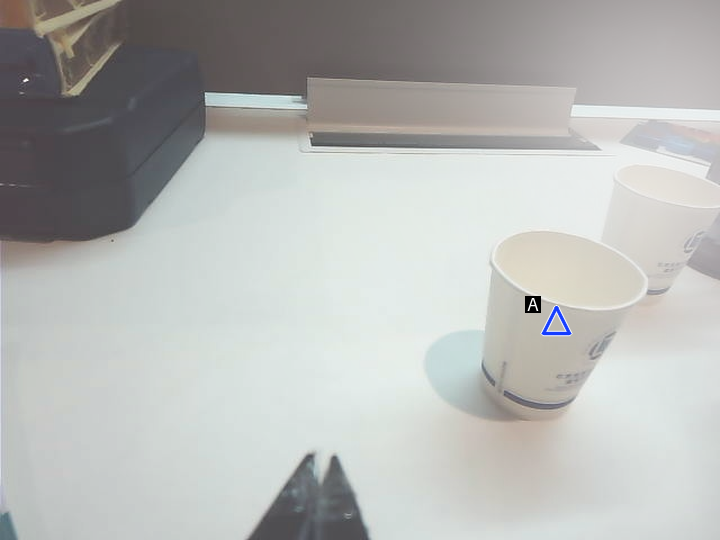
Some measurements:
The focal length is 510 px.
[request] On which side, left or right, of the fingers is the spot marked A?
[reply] right
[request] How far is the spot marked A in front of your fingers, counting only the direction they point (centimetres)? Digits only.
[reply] 13.0
